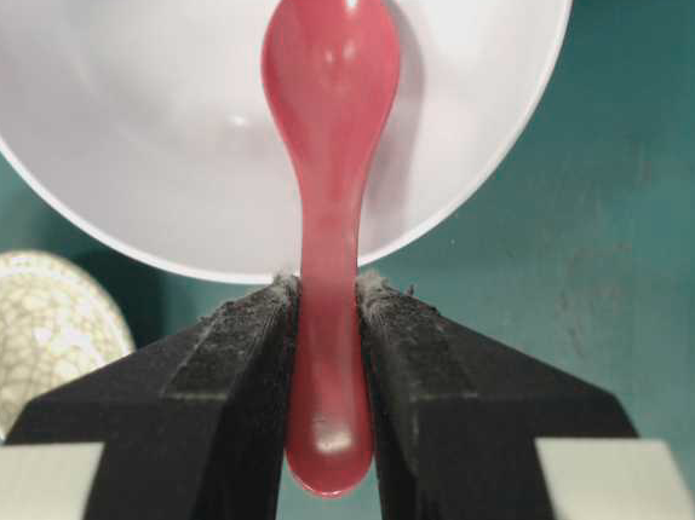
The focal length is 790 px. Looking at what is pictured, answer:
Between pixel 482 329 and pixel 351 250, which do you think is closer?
pixel 351 250

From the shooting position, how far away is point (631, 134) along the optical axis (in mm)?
253

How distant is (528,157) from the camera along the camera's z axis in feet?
0.849

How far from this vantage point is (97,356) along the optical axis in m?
0.281

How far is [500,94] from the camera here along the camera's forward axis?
0.650ft

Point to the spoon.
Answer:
[323,149]

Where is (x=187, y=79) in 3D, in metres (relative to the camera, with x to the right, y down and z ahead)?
(-0.050, -0.056, 0.244)

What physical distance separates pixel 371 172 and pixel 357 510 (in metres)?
0.142

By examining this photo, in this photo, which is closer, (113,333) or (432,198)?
(432,198)

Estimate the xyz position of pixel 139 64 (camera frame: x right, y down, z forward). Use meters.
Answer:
(-0.063, -0.059, 0.239)

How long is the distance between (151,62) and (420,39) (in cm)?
8.2

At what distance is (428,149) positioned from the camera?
0.215 m

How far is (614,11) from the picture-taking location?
0.244 meters

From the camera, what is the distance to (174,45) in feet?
0.796

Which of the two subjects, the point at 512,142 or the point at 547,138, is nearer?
the point at 512,142

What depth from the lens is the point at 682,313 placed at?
26.8 centimetres

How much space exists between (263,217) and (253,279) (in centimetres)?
2.5

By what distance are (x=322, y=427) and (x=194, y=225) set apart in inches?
3.42
